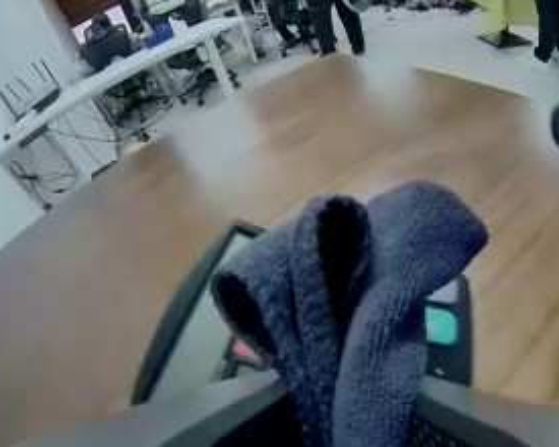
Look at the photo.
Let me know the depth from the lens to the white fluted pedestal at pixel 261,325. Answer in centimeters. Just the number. Not in frame.
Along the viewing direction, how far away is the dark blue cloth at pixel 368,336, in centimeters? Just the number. 7.8
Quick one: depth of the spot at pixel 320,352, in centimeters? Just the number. 8.1
